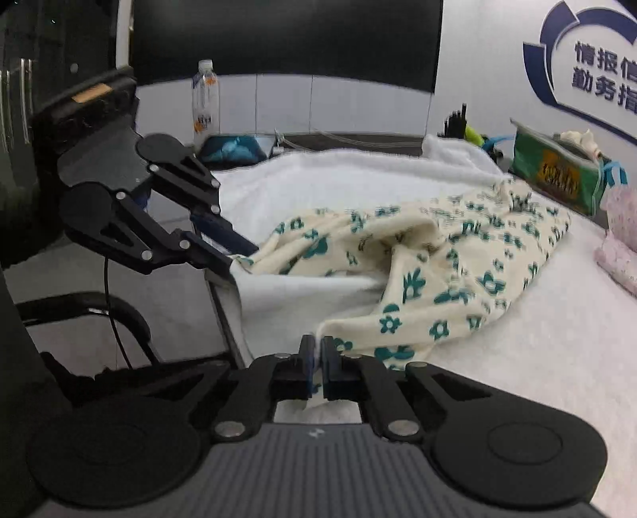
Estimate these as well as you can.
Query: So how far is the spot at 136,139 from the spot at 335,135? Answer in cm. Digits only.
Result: 66.5
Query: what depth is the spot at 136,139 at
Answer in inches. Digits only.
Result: 7.8
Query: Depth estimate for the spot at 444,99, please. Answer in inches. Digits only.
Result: 89.8
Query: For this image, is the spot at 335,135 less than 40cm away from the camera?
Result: no
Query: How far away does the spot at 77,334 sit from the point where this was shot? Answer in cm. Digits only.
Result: 95.2
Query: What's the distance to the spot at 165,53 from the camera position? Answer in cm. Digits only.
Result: 124.7
